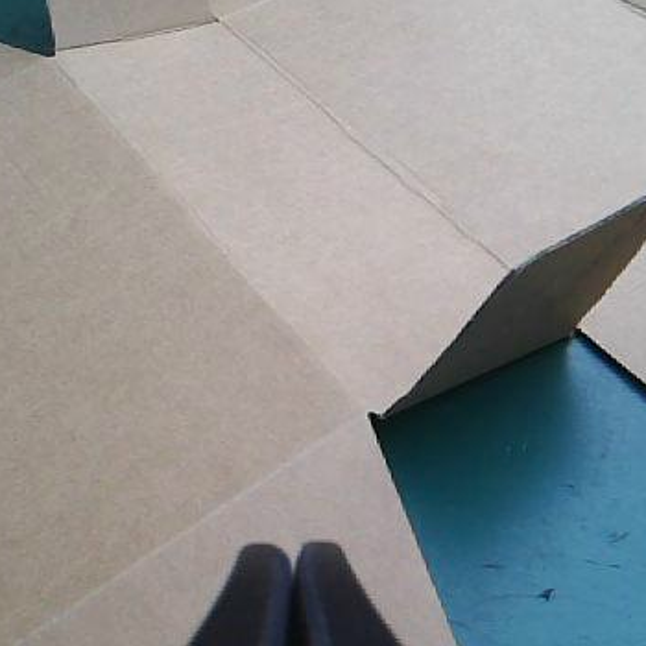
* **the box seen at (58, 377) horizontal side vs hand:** left
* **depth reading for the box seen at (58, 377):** 35.1 centimetres
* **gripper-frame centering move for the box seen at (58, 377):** 8.6 centimetres to the left, then 5.4 centimetres down
